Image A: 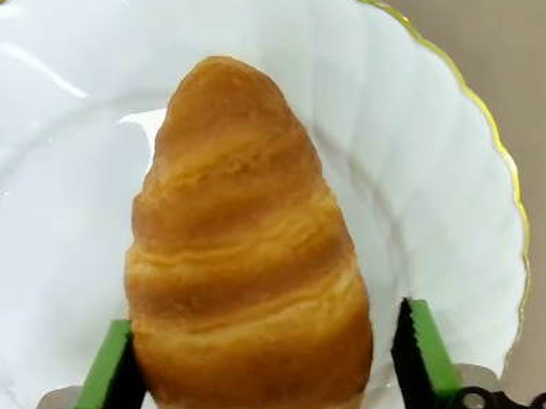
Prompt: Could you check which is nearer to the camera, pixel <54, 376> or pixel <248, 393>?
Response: pixel <248, 393>

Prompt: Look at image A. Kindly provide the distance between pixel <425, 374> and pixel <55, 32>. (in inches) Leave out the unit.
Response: 5.0

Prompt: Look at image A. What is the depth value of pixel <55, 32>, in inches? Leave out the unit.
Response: 4.8

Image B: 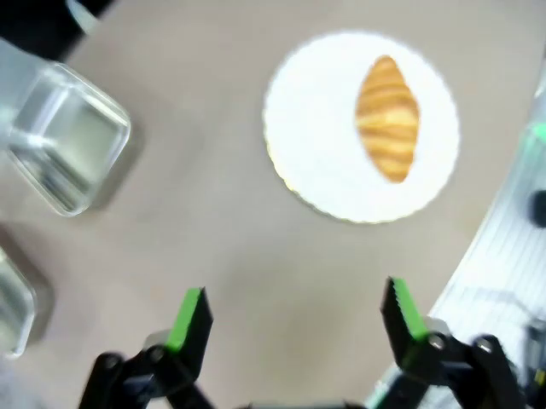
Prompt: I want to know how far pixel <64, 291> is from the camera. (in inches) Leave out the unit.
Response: 13.1

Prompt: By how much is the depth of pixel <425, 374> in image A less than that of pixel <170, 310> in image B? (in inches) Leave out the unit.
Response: 8.5

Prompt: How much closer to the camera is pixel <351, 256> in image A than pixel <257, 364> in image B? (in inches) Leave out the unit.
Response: 7.7

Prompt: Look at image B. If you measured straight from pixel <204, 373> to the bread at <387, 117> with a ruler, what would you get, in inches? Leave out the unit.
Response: 13.9

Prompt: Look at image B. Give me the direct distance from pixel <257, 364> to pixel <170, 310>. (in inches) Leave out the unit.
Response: 4.7

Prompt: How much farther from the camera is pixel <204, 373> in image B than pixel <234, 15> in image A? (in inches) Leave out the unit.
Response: 7.9

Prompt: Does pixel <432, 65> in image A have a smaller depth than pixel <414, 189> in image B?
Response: yes

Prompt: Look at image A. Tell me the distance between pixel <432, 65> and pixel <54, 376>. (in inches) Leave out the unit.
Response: 6.1

